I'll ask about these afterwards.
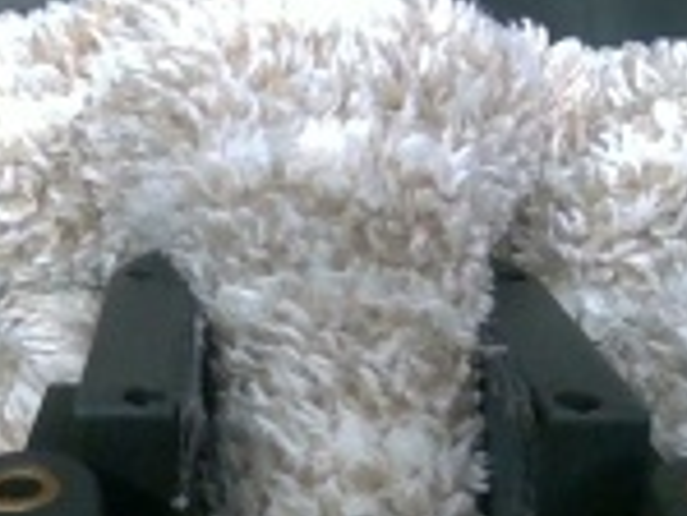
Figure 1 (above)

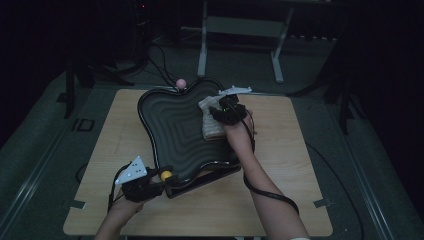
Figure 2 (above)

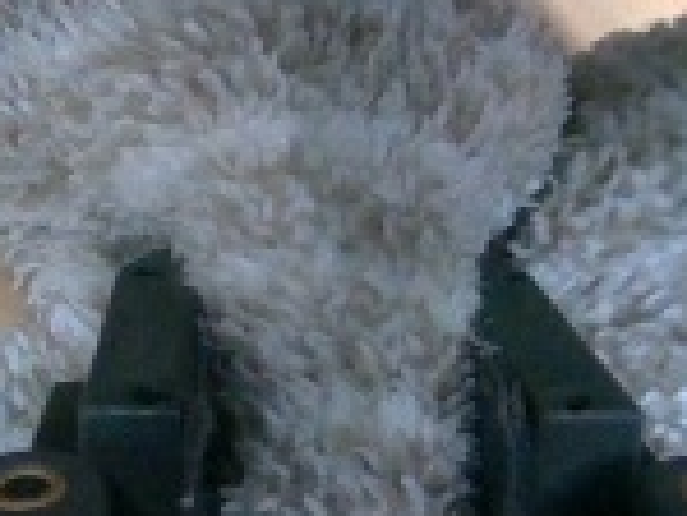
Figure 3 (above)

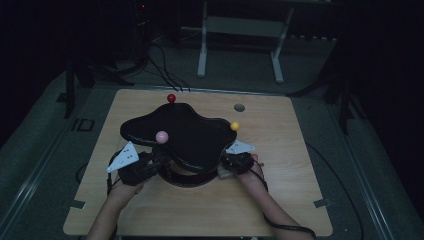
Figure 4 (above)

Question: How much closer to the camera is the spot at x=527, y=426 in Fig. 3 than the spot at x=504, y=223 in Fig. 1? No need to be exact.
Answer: 2 cm

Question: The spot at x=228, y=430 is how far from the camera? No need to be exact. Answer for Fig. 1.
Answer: 9 cm

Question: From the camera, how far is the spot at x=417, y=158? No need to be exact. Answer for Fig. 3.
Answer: 10 cm

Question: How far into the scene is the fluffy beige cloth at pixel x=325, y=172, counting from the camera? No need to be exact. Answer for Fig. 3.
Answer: 9 cm

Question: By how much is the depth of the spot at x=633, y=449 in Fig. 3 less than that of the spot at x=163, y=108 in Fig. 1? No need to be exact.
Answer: 2 cm

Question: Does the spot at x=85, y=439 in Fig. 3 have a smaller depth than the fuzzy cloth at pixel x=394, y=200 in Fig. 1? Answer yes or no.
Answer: Yes

